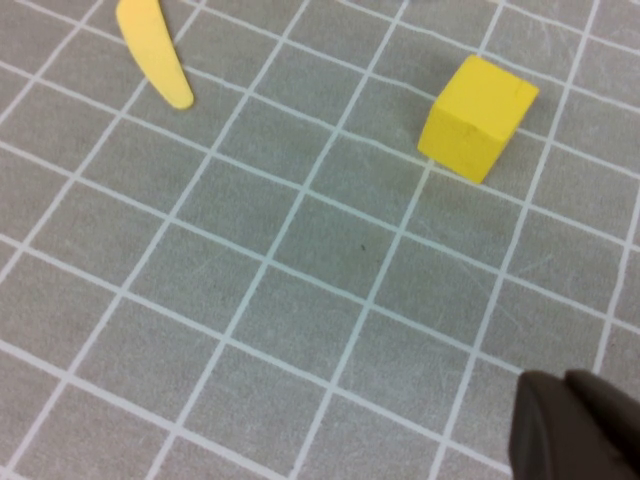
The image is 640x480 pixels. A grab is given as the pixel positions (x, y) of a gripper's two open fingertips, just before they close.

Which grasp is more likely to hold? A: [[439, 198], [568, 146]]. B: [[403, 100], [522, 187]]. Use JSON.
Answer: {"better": "B", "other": "slips"}

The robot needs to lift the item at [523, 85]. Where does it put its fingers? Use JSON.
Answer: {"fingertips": [[416, 104], [525, 162]]}

